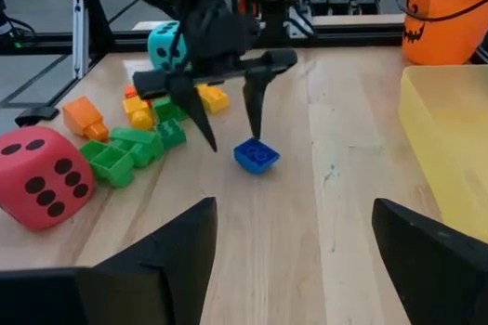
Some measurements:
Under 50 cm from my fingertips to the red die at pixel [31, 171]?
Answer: yes
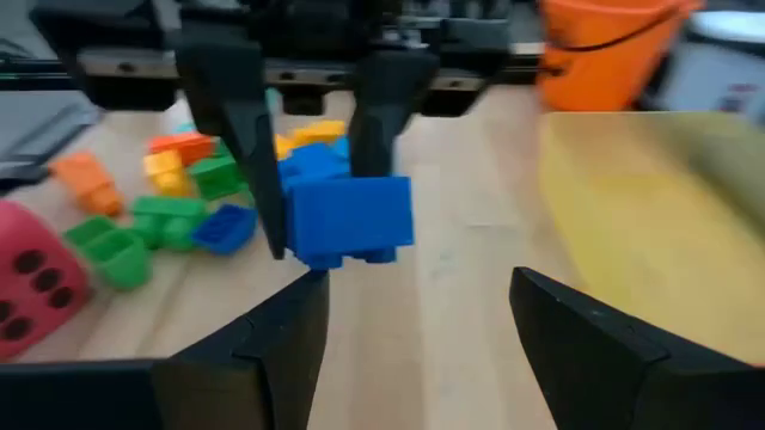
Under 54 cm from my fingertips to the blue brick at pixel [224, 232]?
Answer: yes
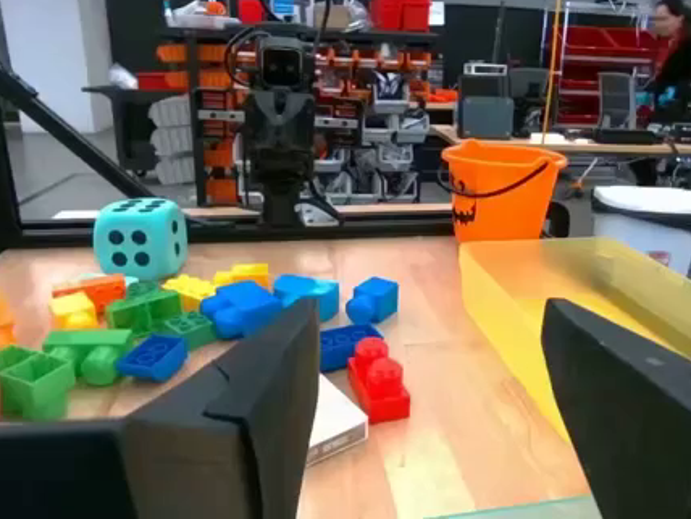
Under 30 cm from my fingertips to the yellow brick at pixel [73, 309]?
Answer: no
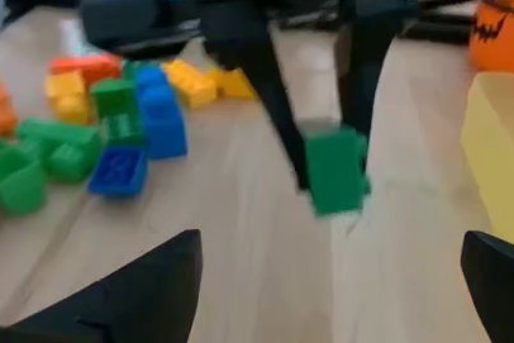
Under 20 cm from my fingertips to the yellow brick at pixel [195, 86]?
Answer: no
